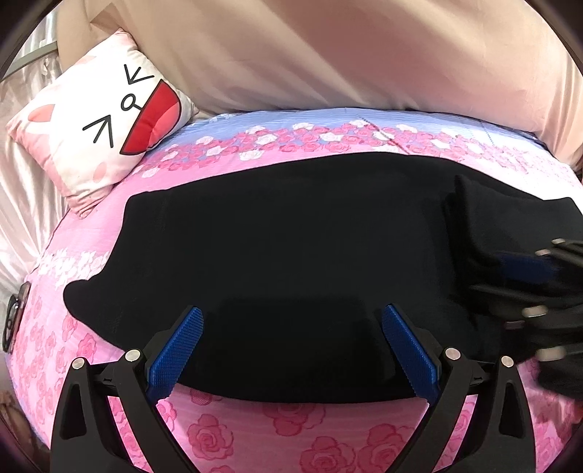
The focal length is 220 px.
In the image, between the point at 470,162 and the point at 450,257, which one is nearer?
the point at 450,257

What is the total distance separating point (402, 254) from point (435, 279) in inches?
1.21

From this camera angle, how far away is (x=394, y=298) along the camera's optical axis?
5.02 inches

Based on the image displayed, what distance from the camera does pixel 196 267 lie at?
15.7cm

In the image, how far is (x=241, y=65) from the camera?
0.335 m

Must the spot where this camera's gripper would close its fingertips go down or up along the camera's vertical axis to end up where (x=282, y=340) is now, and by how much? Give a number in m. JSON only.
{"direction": "down", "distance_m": 0.020}

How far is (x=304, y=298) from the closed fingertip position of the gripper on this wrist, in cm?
0.9

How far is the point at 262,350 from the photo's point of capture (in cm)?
11.7

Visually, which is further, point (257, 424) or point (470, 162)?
point (470, 162)

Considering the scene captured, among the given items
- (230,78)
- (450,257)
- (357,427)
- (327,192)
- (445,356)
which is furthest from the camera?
(230,78)

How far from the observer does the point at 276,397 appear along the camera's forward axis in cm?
10.3

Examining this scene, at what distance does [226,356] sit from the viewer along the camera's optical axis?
0.379 feet

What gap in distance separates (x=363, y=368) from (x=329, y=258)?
0.075 meters

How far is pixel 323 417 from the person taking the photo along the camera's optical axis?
9.7cm

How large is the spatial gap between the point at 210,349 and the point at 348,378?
0.264ft

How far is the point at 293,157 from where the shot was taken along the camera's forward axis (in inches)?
11.44

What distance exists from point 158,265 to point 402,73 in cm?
47.6

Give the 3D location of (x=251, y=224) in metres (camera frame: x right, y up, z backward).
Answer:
(-0.032, 0.016, -0.176)

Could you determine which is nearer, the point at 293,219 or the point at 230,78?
the point at 293,219

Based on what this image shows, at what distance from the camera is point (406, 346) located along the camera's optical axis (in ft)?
0.267

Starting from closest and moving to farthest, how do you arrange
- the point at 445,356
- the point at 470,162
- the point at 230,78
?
the point at 445,356, the point at 470,162, the point at 230,78

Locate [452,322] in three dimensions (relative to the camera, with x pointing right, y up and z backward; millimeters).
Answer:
(102, -50, -111)

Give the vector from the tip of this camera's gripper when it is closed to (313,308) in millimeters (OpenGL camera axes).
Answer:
(13, -3, -1)

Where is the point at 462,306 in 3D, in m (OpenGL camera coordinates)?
(0.114, -0.041, -0.116)

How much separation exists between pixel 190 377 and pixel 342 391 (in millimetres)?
89

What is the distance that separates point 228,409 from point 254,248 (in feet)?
0.368

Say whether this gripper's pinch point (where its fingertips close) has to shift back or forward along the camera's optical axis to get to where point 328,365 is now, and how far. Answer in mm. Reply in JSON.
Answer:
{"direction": "back", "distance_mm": 21}
